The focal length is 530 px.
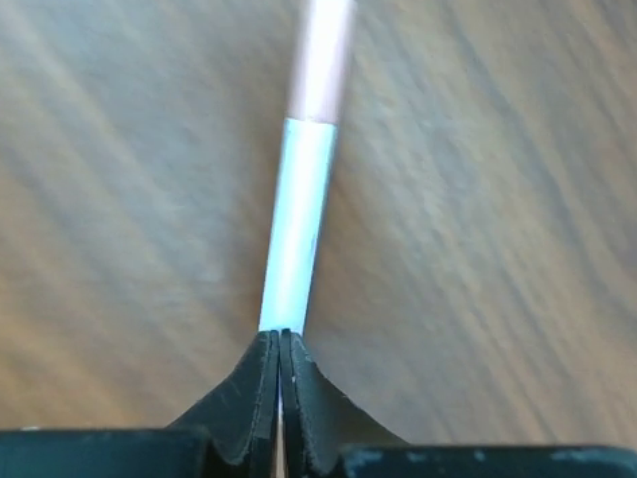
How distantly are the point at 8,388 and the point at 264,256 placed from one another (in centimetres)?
9.7

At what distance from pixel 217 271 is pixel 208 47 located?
0.062m

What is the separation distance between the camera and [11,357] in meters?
0.162

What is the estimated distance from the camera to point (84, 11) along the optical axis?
137 mm

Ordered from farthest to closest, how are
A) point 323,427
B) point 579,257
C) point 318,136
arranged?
1. point 579,257
2. point 318,136
3. point 323,427

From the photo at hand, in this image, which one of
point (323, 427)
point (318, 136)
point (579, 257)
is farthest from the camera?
point (579, 257)

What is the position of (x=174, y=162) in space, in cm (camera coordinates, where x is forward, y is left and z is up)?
(14.8, 4.0, 2.1)

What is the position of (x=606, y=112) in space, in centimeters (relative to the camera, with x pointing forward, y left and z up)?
(14.9, -7.7, 3.4)

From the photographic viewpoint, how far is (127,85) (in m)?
0.142

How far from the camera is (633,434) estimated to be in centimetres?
17.8

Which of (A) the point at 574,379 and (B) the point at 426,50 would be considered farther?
(A) the point at 574,379

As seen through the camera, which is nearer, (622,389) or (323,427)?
(323,427)

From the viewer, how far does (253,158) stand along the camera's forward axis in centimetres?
14.8

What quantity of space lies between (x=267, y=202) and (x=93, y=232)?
0.171 feet

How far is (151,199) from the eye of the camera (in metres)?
0.150

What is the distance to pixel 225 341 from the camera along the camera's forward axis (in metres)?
0.163

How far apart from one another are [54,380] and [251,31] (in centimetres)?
12.3

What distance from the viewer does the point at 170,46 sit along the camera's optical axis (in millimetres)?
140

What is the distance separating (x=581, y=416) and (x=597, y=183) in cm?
7.7

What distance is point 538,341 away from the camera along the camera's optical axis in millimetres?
167

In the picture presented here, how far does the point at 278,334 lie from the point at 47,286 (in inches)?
2.94

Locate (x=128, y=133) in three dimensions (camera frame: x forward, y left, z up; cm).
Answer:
(14.5, 5.3, 2.9)

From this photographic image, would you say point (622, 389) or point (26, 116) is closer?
point (26, 116)
